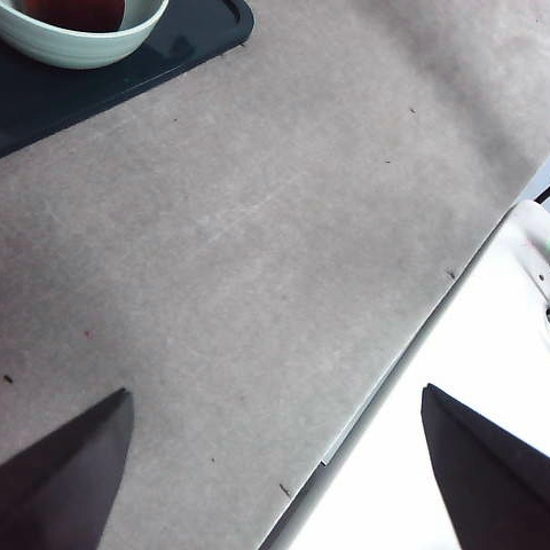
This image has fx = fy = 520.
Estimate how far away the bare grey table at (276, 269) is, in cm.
34.4
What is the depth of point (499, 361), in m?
0.407
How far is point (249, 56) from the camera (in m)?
0.413
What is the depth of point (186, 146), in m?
0.356
